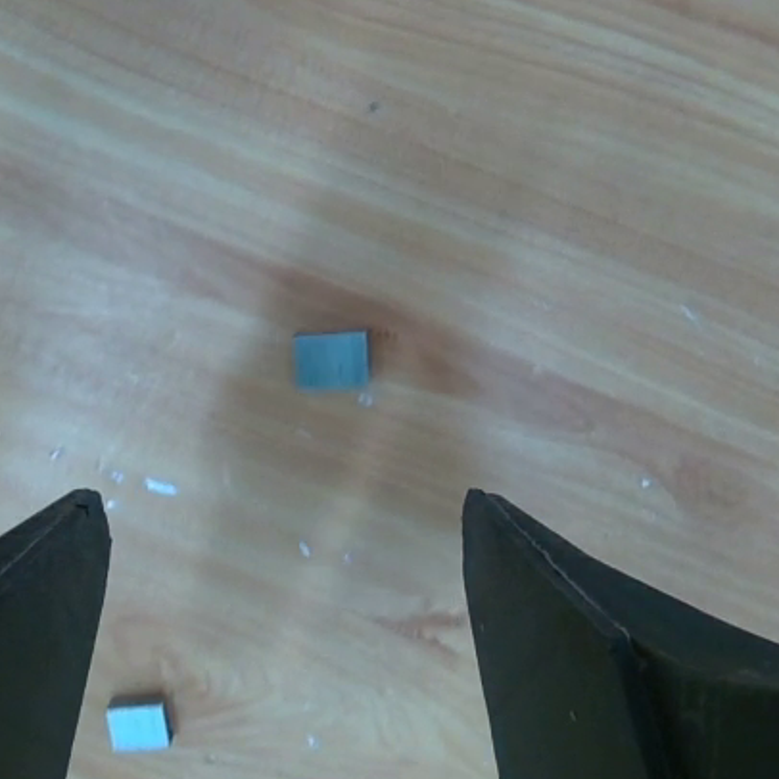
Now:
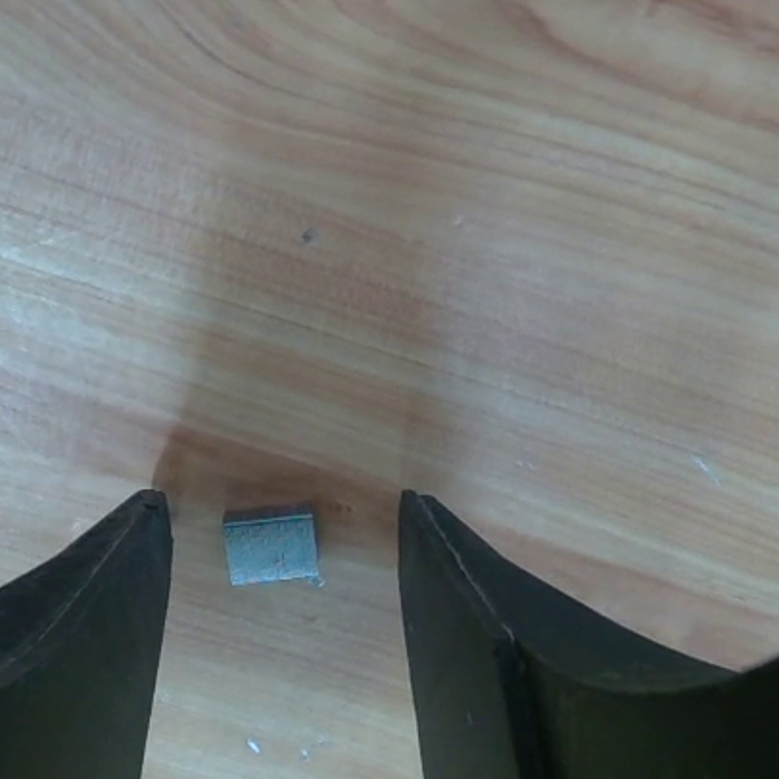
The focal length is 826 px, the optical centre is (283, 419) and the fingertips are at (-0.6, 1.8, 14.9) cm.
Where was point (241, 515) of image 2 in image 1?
[308, 334]
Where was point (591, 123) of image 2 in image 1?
[597, 24]
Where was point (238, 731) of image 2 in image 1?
[291, 534]
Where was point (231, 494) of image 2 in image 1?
[301, 318]
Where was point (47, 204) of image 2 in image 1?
[175, 74]
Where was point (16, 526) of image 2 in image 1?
[127, 338]
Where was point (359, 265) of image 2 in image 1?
[412, 132]
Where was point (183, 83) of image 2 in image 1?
out of view
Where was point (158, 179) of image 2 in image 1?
[260, 57]
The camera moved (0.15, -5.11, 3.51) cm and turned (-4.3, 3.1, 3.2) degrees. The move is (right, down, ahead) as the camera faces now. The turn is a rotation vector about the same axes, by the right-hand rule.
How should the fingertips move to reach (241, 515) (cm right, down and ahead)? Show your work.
In image 1: (308, 334)
Lens distortion: small
With the camera's turn undone = (308, 334) rotated by (4.3, -3.1, -3.2) degrees = (257, 271)
Shift in y = 271 - 515 = -244 px
Pixels from centre = 271 - 419 = -148 px
Depth = (focal length * move down - pixels from centre * move ahead) / shift = (826 * (-5.11) - (-148) * 3.51) / (-244) = (-4220.86 - (-519.48)) / (-244) = -3701.38 / (-244) = 15.2 cm
Right of the camera = (x - centre x) * depth / focal length = (241 - 283) * 15.2 / 826 = -0.8 cm
Down from the camera = (y - centre y) * depth / focal length = (515 - 419) * 15.2 / 826 = 1.8 cm
From the fingertips = (right, down, depth) - fingertips = (-0.8, 1.8, 15.2) - (-0.6, 1.8, 14.9) = (-0.2, 0.0, 0.3) cm
Between the fingers? yes
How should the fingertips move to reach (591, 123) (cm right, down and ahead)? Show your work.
In image 1: (597, 24)
Lens distortion: small
With the camera's turn undone = (597, 24) rotated by (4.3, -3.1, -3.2) degrees = (534, -63)
Shift in y = -63 - 123 = -186 px
Pixels from centre = -63 - 419 = -482 px
Depth = (focal length * move down - pixels from centre * move ahead) / shift = (826 * (-5.11) - (-482) * 3.51) / (-186) = (-4220.86 - (-1691.82)) / (-186) = -2529.04 / (-186) = 13.6 cm
Right of the camera = (x - centre x) * depth / focal length = (591 - 283) * 13.6 / 826 = 5.1 cm
Down from the camera = (y - centre y) * depth / focal length = (123 - 419) * 13.6 / 826 = -4.9 cm
From the fingertips = (right, down, depth) - fingertips = (5.1, -4.9, 13.6) - (-0.6, 1.8, 14.9) = (5.7, -6.7, -1.3) cm
Between the fingers? no
